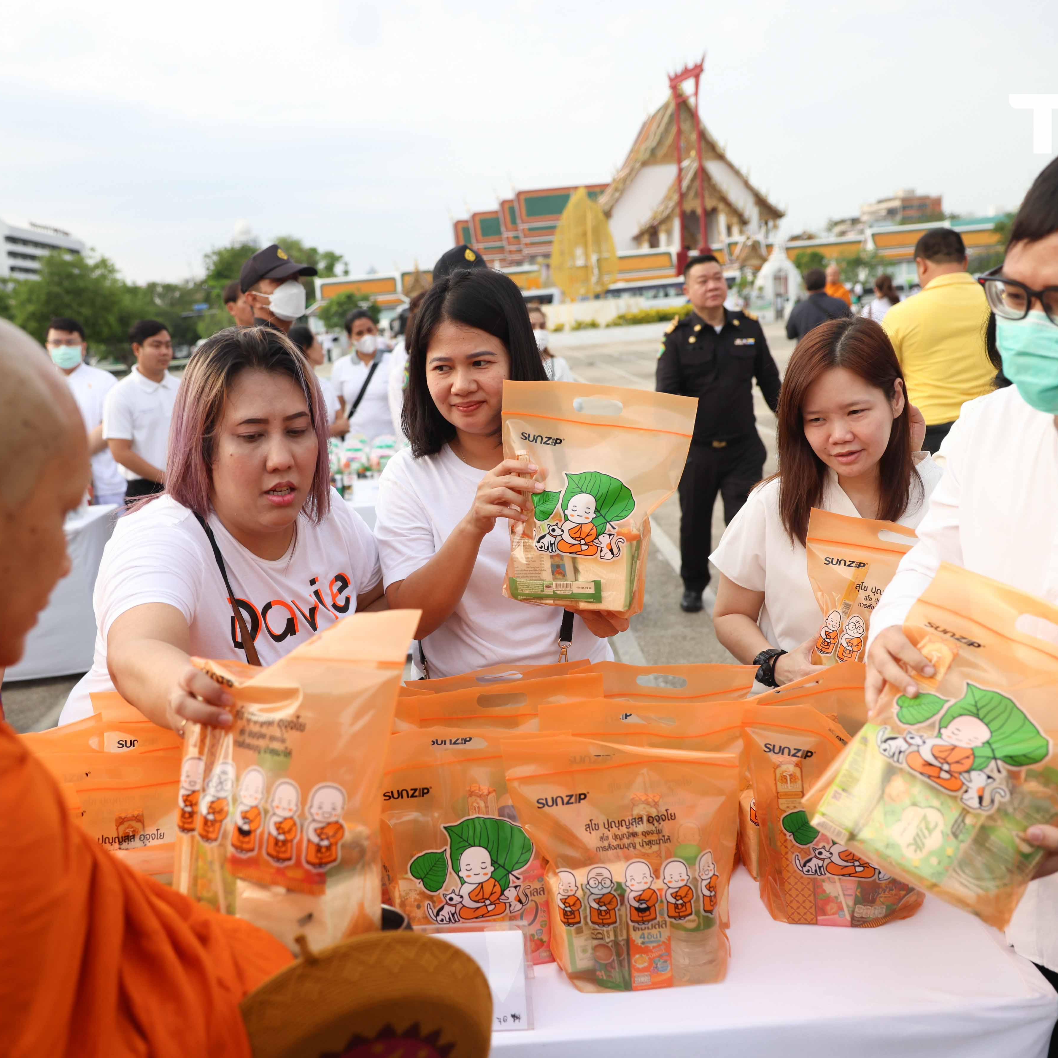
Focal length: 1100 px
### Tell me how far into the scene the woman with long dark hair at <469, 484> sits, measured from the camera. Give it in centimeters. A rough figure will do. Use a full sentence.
Measured from the camera, the woman with long dark hair at <469, 484> is 171 cm away.

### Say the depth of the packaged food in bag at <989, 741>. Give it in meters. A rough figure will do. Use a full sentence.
The depth of the packaged food in bag at <989, 741> is 1.04 m.

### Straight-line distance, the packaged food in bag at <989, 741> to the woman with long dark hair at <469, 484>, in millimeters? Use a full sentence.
distance from the packaged food in bag at <989, 741> to the woman with long dark hair at <469, 484> is roughly 875 mm

